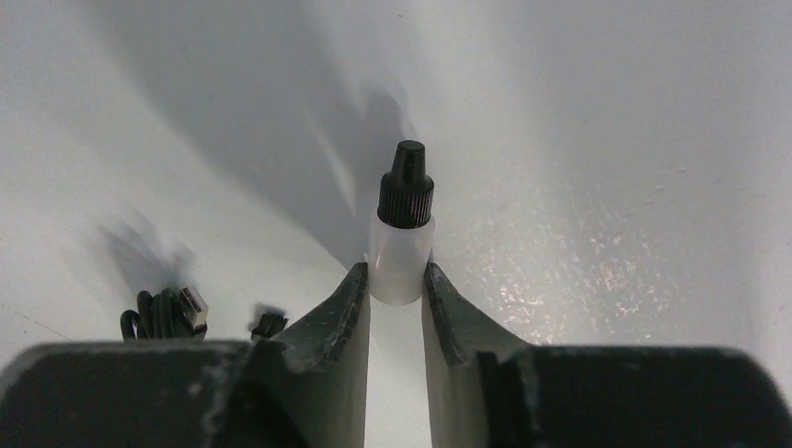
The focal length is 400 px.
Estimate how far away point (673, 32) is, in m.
0.10
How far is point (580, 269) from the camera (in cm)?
14.9
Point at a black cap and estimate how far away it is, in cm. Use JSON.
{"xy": [408, 186], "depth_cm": 11.5}
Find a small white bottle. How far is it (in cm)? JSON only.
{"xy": [403, 221], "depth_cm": 12.1}
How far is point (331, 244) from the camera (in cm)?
14.4
